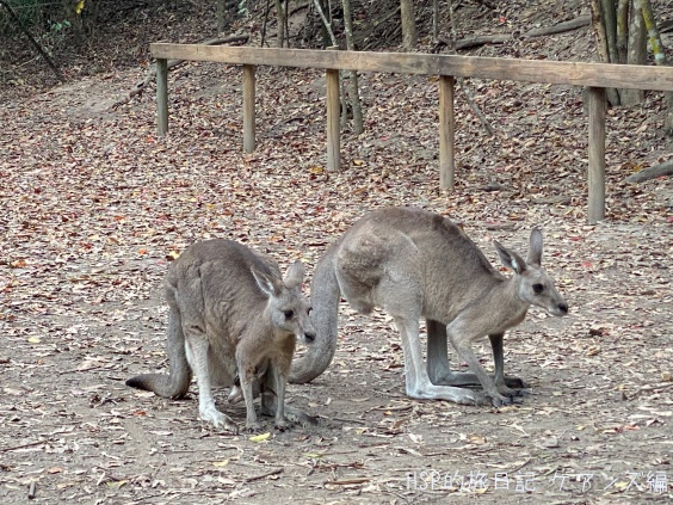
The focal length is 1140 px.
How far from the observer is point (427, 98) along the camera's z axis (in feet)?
45.5

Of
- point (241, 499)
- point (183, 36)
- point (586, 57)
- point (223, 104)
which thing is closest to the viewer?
point (241, 499)

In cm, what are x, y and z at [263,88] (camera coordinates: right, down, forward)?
(-103, -230, 1596)

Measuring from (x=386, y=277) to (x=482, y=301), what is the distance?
51cm

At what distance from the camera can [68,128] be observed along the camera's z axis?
50.6 feet

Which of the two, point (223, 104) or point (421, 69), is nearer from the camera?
point (421, 69)

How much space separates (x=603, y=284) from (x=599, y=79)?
213cm

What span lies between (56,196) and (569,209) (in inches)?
201

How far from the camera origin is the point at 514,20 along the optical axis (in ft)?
49.1

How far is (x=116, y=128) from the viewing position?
15130 millimetres

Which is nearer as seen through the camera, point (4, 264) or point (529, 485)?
point (529, 485)

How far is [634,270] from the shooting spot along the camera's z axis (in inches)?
319

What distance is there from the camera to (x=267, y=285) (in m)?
5.17

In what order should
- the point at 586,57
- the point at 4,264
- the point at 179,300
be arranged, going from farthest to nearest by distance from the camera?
the point at 586,57
the point at 4,264
the point at 179,300

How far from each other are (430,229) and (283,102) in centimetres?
950

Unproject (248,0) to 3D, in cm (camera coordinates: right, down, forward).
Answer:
(-153, -438, 1975)

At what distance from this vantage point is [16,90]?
1841 cm

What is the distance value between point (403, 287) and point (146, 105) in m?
11.0

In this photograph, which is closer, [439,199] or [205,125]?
[439,199]

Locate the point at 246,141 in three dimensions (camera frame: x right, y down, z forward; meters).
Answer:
(-1.05, -1.30, 13.29)

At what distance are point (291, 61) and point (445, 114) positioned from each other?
2.33 metres

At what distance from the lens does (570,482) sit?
4.52 meters

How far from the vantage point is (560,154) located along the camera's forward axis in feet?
37.7
